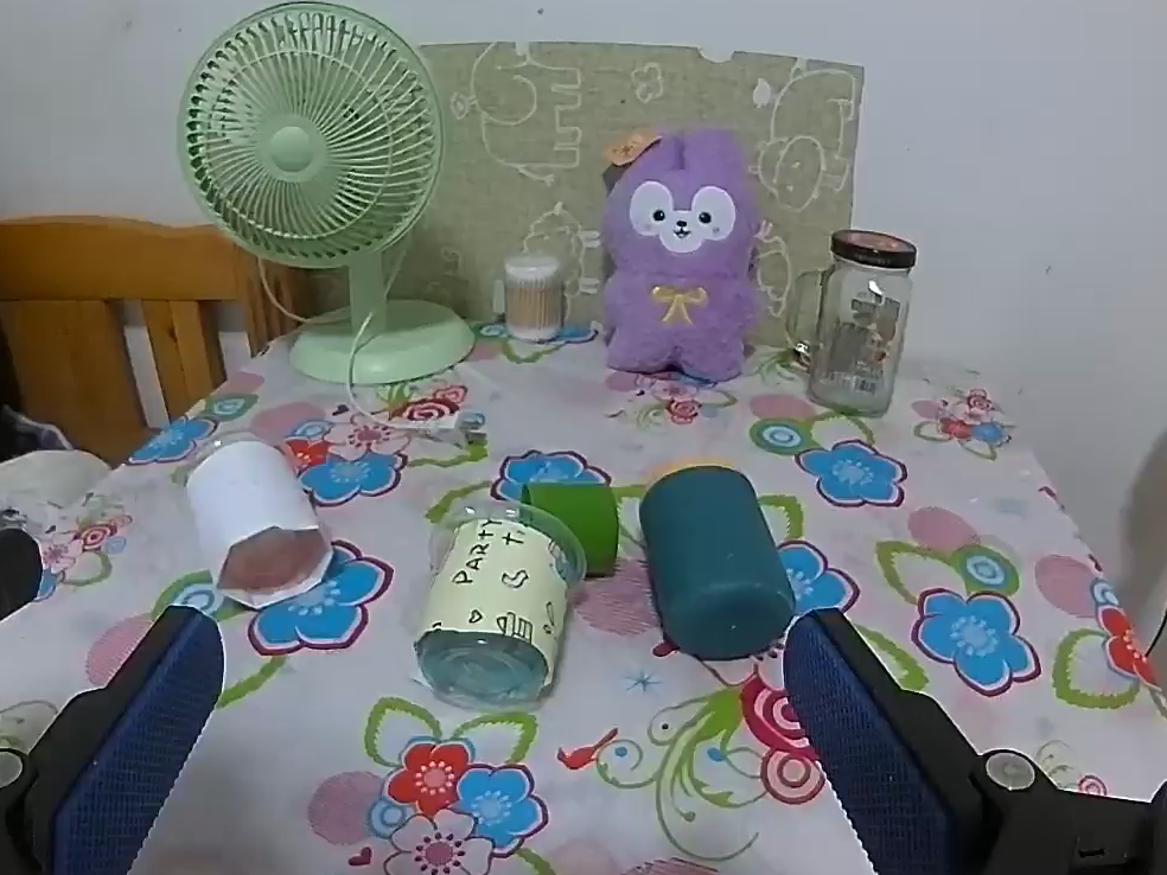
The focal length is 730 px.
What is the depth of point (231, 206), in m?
0.544
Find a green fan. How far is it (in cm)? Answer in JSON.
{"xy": [312, 110], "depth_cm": 49.6}
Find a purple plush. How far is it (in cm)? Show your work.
Pixel: (681, 212)
Edges: (611, 252), (751, 256)
Span in pixels = sqrt((751 - 611)^2 + (256 - 252)^2) = 140 px
Actual span ≈ 12.4 cm
Distance = focal length * actual span / span in pixels = 730 * 12.4 / 140 = 64.7 cm
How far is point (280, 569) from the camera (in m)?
0.385
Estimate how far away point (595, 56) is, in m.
0.625
